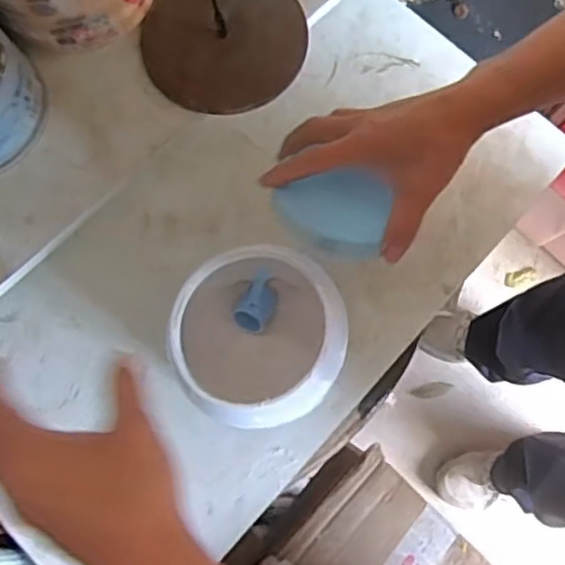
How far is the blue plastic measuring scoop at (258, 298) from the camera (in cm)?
58.9
